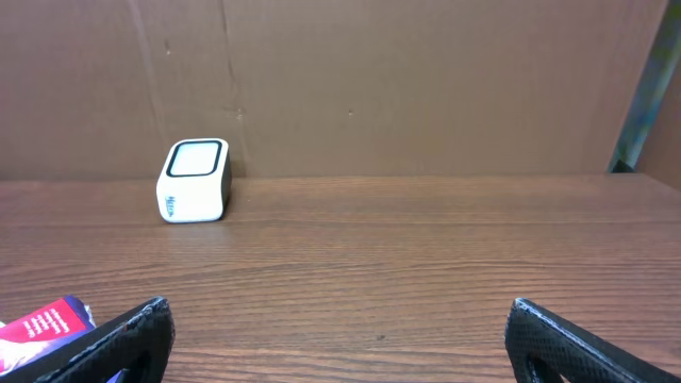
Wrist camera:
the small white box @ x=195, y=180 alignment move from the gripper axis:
left by 20.3 cm, then down by 11.7 cm
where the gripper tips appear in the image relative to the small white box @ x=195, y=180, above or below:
below
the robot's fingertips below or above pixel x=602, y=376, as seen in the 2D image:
above
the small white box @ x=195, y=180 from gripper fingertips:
44.1 cm
